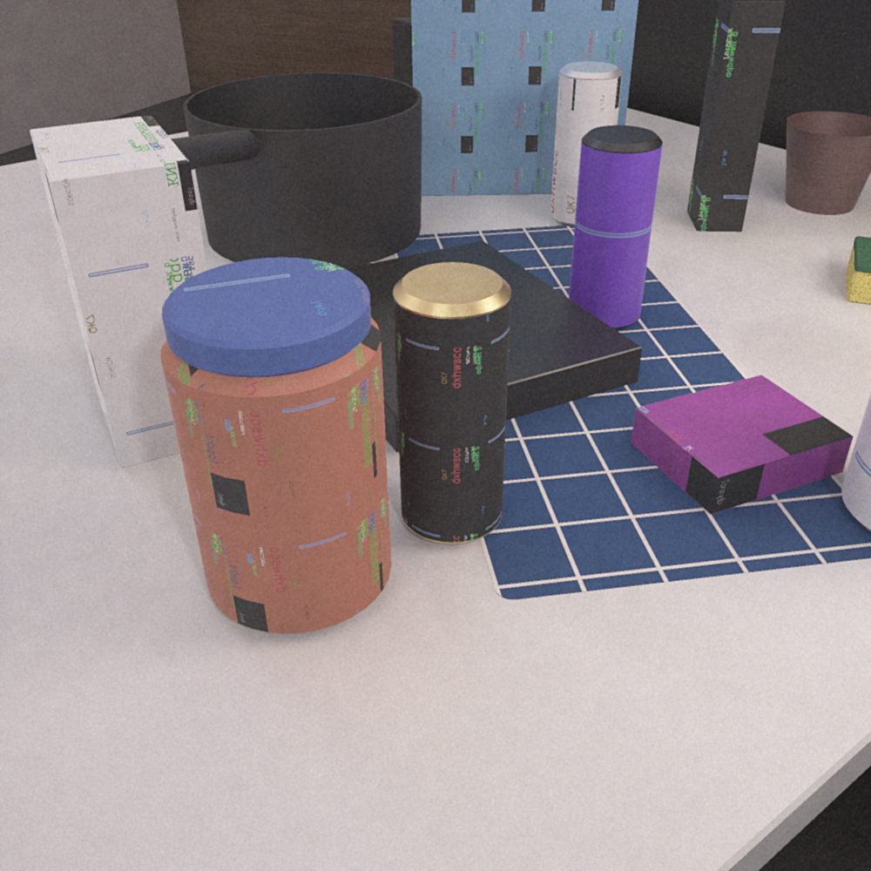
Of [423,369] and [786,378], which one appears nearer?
[423,369]

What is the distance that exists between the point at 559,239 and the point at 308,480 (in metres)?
0.508

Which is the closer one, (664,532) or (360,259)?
(664,532)

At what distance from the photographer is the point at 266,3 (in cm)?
410.4

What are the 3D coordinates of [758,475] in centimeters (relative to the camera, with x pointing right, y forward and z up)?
(17.0, 47.3, -2.1)

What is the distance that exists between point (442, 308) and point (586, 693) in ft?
0.569

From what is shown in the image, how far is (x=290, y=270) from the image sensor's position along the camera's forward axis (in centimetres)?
37.7

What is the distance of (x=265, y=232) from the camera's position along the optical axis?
728 millimetres

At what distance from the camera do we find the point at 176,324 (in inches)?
13.23

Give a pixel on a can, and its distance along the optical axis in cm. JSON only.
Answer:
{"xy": [576, 117], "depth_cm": 76.5}

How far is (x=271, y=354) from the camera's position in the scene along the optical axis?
1.068 feet

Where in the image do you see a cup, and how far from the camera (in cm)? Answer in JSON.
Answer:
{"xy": [827, 161], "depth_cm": 81.0}

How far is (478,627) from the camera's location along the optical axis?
16.11 inches

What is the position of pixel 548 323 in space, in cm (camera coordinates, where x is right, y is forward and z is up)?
(7.6, 60.3, 7.5)

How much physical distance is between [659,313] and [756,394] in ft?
0.539

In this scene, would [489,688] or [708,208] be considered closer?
[489,688]

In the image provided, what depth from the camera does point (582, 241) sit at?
621 millimetres

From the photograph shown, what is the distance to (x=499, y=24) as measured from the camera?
2.658 feet

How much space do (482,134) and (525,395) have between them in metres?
0.412
